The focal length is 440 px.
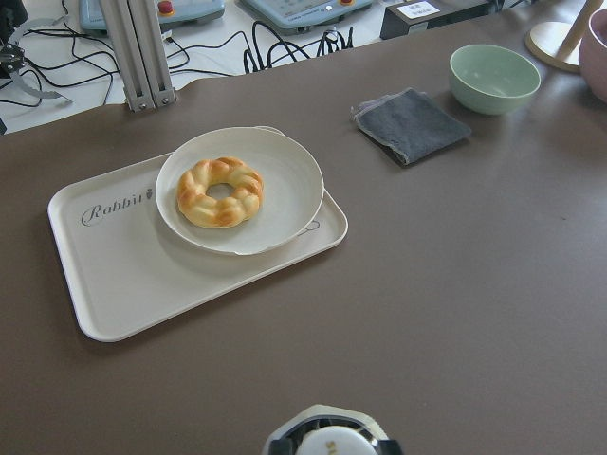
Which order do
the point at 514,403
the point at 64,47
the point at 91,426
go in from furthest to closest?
the point at 64,47
the point at 514,403
the point at 91,426

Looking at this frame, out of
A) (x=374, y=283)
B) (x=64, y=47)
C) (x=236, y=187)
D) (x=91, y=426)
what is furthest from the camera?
(x=64, y=47)

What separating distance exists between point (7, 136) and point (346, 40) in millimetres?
678

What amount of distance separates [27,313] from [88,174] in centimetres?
19.1

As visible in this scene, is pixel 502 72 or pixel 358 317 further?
pixel 502 72

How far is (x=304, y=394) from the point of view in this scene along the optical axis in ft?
1.359

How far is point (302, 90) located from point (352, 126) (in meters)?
0.108

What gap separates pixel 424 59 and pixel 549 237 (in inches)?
15.02

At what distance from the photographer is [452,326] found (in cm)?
46.3

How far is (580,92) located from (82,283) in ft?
2.586

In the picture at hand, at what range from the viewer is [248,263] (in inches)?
19.35

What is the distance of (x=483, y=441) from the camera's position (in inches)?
15.66

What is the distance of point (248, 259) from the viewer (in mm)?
495

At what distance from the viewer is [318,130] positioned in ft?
2.073

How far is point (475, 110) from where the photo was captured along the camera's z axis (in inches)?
25.90

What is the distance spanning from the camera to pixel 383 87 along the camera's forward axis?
2.291 feet

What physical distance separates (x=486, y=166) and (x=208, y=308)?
0.416m

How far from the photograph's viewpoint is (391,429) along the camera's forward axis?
400 mm

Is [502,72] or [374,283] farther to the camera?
[502,72]

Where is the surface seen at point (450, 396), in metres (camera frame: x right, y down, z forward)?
(0.139, 0.159, 0.420)

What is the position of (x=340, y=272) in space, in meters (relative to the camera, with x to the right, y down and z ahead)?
(0.040, 0.048, 0.494)

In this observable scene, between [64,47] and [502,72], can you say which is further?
[64,47]

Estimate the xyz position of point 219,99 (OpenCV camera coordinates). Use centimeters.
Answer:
(-12.6, -19.6, 66.1)
